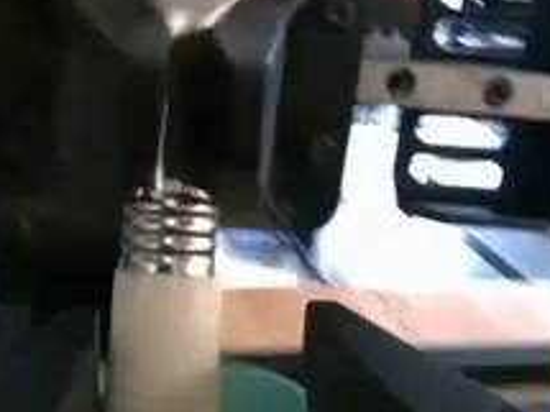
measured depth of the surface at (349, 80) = 16.1 cm
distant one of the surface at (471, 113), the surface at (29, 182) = the surface at (471, 113)
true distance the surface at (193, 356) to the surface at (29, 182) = 6.0 cm
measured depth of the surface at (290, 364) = 49.2 cm
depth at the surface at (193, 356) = 9.8 cm
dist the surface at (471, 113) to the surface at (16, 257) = 23.4 cm
